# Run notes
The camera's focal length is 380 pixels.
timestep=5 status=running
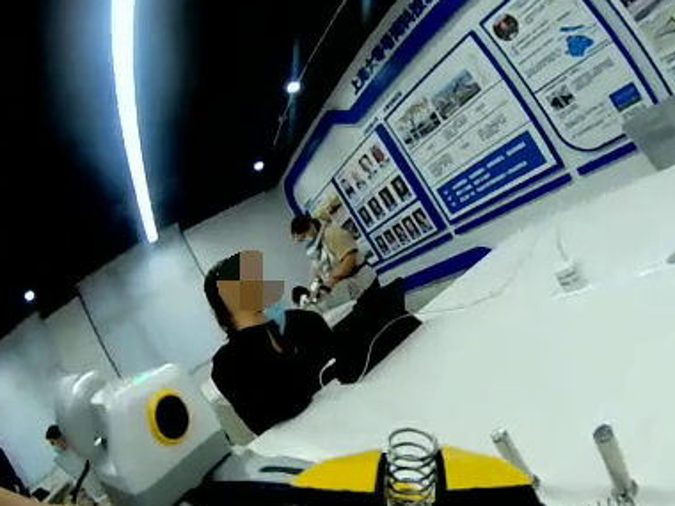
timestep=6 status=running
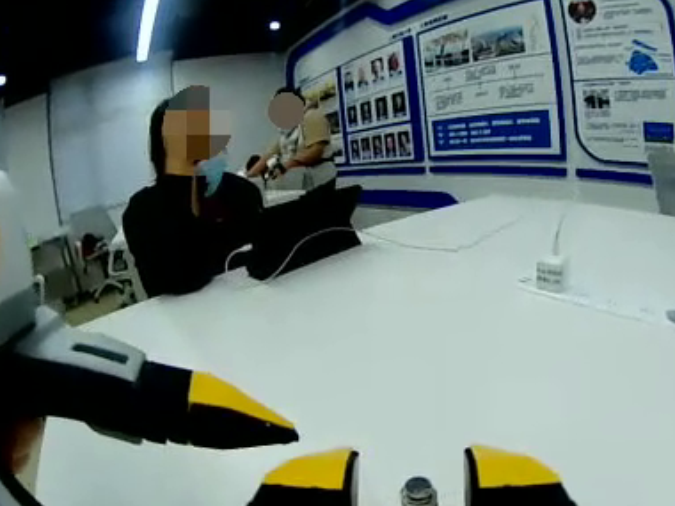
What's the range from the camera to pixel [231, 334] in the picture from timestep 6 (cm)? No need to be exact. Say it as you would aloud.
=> Forty-four centimetres.
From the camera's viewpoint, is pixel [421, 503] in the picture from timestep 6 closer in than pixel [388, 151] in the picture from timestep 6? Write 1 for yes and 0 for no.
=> 1
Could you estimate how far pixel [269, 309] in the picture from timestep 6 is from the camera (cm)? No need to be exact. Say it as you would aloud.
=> Fifty centimetres.
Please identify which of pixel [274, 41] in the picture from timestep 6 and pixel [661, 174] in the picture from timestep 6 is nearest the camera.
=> Pixel [661, 174] in the picture from timestep 6.
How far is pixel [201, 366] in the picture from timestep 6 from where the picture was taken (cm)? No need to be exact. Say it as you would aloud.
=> Thirty-seven centimetres.
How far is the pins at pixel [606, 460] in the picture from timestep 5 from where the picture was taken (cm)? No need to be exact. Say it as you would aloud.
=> Fourteen centimetres.
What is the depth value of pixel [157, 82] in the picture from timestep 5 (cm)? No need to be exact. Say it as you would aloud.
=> Two hundred fifty-three centimetres.
